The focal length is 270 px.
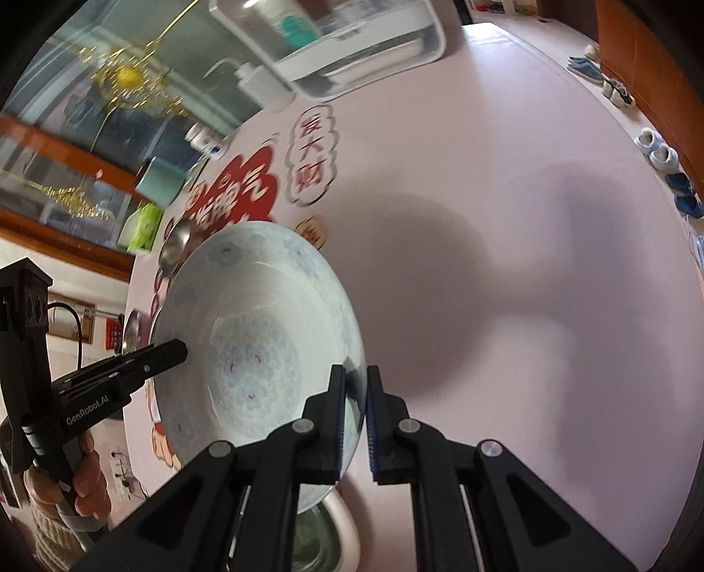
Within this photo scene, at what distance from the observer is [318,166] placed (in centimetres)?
31.8

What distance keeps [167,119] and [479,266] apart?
0.764 metres

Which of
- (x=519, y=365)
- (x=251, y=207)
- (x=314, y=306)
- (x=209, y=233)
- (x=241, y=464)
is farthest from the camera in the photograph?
(x=209, y=233)

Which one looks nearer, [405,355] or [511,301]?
[511,301]

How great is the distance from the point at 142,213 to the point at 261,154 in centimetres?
46.3

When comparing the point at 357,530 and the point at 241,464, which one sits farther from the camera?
the point at 357,530

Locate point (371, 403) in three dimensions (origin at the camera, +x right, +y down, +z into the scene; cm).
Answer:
(0.6, 3.5, 9.0)

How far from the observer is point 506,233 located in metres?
0.194

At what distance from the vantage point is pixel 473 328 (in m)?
0.193

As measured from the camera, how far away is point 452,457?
6.6 cm

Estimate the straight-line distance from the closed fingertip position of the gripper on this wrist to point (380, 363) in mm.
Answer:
98

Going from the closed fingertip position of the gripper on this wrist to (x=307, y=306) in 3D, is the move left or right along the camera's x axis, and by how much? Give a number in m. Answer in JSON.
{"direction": "left", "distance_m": 0.025}

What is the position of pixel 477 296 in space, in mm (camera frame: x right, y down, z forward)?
(98, -5, 197)

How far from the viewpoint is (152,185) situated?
0.505 metres

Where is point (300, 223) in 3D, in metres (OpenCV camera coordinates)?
(-0.062, -0.094, 0.306)

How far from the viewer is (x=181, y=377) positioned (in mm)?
174

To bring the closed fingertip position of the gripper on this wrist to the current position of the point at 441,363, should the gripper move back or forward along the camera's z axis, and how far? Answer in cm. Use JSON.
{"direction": "forward", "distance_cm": 7.0}

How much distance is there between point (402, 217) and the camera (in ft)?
0.800

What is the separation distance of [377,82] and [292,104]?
0.185 metres

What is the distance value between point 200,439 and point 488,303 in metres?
0.243

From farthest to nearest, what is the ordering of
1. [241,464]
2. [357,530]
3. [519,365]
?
1. [357,530]
2. [519,365]
3. [241,464]

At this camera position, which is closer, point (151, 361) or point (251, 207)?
point (151, 361)

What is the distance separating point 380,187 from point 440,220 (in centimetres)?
7.8

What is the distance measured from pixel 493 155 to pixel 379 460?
27.2 centimetres

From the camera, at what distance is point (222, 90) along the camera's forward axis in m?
0.496

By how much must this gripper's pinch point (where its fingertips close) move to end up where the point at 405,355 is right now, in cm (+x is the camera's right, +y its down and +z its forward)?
(4.1, 0.7, 8.6)

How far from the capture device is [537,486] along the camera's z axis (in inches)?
1.77
